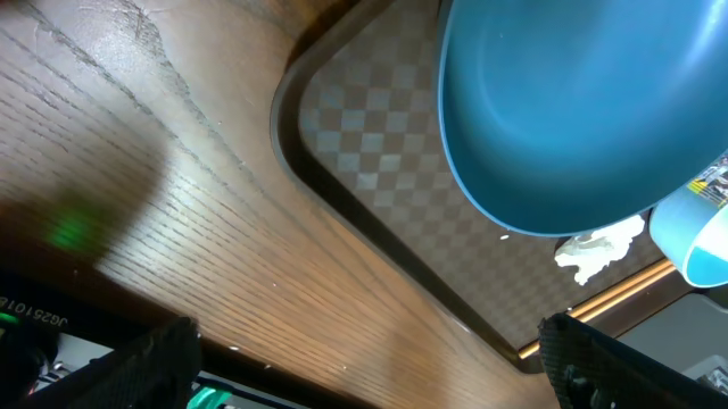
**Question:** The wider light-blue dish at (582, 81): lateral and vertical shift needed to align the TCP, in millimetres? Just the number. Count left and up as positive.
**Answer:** [-128, 43]

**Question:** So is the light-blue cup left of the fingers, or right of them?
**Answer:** right

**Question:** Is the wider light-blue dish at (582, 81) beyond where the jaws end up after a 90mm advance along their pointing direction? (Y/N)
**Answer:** Y

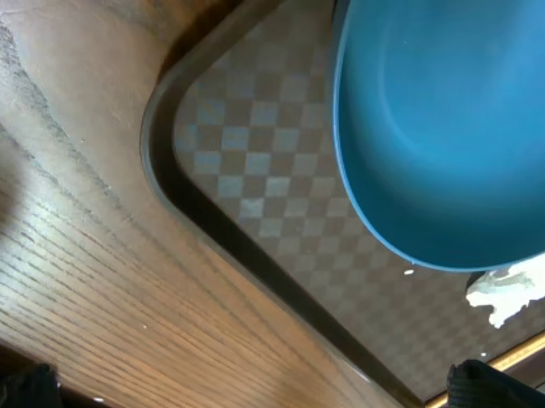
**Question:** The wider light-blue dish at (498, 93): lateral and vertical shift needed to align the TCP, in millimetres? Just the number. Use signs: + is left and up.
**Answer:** [-128, 43]

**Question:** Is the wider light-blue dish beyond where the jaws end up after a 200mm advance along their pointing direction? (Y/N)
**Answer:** N

